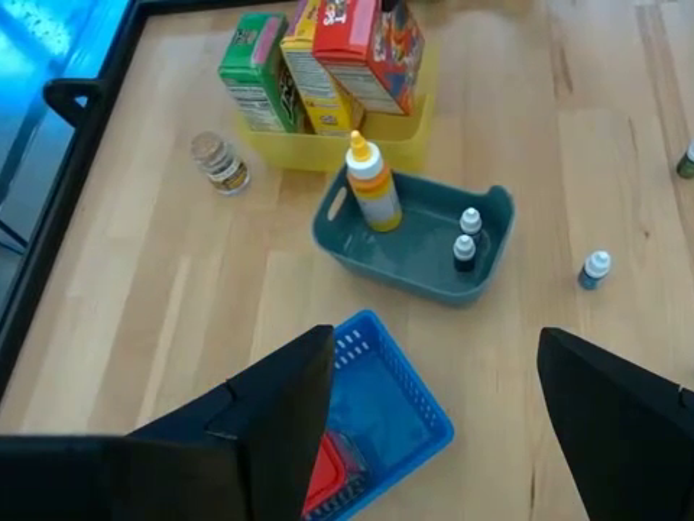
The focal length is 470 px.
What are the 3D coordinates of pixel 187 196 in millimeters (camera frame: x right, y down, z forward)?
(-171, -69, 523)

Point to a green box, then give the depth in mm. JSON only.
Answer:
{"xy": [256, 65], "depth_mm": 399}

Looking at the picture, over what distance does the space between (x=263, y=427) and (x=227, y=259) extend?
423 millimetres

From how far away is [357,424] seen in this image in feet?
1.24

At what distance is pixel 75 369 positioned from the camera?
1.520 ft

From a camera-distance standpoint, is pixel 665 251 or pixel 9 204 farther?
pixel 9 204

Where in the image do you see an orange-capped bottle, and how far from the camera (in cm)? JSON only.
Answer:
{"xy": [369, 184], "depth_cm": 37.7}

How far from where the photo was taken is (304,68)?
413mm

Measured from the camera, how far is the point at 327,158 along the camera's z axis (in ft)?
1.52

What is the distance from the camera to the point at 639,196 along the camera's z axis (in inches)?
15.69

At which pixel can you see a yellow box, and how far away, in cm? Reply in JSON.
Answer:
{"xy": [311, 80], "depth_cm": 42.2}

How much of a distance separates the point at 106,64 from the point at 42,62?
2025 millimetres

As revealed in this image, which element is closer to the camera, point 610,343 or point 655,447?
point 655,447

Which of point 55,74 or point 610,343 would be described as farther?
point 55,74

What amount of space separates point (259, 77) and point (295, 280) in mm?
180

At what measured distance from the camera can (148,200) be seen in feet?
1.75

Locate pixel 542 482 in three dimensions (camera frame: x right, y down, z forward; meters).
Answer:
(0.143, 0.163, 0.327)

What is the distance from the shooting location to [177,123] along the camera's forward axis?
573mm

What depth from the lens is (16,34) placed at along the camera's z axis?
2368 millimetres

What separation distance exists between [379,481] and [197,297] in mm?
243
